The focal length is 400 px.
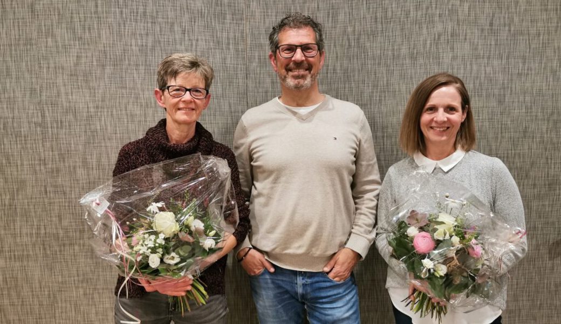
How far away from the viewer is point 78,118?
7.11ft

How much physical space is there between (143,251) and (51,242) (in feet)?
3.87

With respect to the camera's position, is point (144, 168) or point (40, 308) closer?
point (144, 168)

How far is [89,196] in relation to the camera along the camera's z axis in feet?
5.07

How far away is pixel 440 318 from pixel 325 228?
579mm

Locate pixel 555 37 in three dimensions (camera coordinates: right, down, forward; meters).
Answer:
(1.49, -0.67, 2.16)

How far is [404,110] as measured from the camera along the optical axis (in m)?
2.03

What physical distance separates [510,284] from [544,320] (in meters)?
0.30

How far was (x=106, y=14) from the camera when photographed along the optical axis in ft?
6.95

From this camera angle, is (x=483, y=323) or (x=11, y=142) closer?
(x=483, y=323)

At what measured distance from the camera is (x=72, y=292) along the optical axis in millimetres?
2240

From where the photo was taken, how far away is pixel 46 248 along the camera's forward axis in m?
2.22

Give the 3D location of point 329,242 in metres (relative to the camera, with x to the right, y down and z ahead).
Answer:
(0.22, 0.36, 1.78)

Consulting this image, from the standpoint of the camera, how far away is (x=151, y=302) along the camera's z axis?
5.40 feet

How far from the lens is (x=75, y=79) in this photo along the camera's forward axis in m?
2.15

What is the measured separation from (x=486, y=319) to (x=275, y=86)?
58.5 inches

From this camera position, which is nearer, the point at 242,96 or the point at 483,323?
the point at 483,323

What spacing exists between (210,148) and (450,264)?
1.04 m

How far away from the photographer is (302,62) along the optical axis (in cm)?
180

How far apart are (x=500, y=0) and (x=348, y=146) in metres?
1.22

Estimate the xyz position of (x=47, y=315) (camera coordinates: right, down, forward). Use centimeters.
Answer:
(-131, 86, 225)
